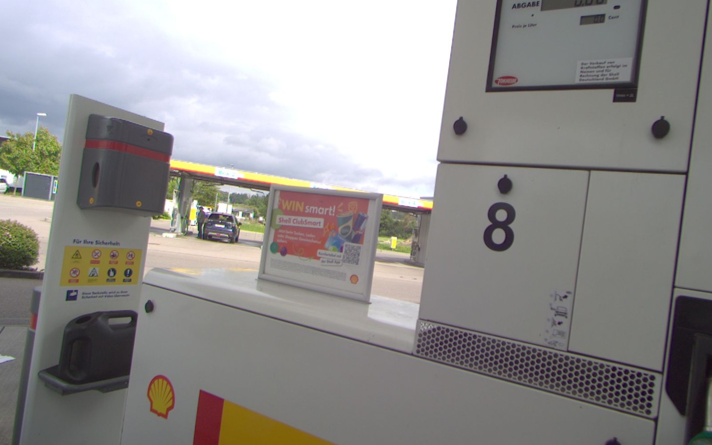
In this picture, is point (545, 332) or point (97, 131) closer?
point (97, 131)

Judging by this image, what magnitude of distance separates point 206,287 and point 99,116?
9149 mm

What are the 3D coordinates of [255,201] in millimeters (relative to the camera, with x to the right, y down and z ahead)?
(-292, -59, 1384)

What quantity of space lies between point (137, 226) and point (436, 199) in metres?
29.2

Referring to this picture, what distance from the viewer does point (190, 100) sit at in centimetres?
214

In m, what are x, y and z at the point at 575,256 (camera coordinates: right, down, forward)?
(13.02, 1.97, 26.92)

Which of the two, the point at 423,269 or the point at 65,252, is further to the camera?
the point at 423,269

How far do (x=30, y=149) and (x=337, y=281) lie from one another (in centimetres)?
4551

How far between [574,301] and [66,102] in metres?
20.8

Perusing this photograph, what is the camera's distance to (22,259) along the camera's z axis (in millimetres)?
8435

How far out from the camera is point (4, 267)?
837cm

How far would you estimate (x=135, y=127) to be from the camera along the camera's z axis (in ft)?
7.23

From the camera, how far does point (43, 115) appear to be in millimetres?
48531

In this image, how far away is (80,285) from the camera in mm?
8162

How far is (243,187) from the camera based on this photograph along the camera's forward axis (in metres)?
27.1

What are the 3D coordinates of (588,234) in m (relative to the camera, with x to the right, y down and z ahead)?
(13.55, 0.66, 26.41)

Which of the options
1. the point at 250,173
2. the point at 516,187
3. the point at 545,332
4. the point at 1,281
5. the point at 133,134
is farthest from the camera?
the point at 516,187

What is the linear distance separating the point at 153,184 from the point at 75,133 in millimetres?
356

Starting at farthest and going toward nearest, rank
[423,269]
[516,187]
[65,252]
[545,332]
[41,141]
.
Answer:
[41,141], [516,187], [423,269], [65,252], [545,332]

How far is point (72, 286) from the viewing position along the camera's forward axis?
8023mm

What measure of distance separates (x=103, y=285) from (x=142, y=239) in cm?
718

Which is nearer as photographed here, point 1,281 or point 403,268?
point 1,281

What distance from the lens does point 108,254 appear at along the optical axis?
14565 millimetres
